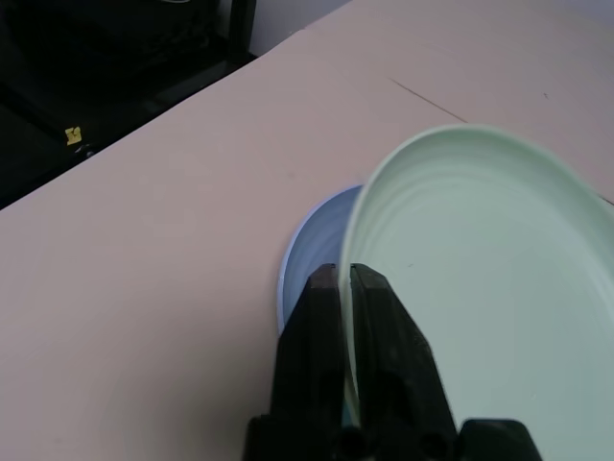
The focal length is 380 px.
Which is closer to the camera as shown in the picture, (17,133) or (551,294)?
(551,294)

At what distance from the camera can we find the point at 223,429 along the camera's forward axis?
0.16 metres

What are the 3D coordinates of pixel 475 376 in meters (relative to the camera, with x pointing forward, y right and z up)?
(0.145, 0.066, -0.056)

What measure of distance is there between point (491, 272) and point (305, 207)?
4.81 inches

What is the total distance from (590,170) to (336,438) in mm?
430

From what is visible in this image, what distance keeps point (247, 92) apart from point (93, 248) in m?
0.18

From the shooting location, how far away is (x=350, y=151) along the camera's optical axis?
0.966ft

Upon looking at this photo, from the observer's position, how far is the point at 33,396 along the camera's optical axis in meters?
0.15

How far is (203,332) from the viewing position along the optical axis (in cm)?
18.3

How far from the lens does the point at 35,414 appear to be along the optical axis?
14.7 centimetres

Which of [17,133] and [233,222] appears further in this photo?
[17,133]

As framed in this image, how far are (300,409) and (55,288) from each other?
6.40 inches

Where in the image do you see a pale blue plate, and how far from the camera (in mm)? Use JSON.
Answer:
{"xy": [312, 250], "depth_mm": 210}

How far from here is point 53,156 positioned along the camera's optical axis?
80.5cm

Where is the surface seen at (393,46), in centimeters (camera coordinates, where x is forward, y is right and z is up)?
(42.9, 9.9, 21.5)

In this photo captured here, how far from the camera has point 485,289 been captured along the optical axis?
0.524ft

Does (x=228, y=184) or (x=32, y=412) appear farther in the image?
(x=228, y=184)

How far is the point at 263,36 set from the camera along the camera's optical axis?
101.4cm
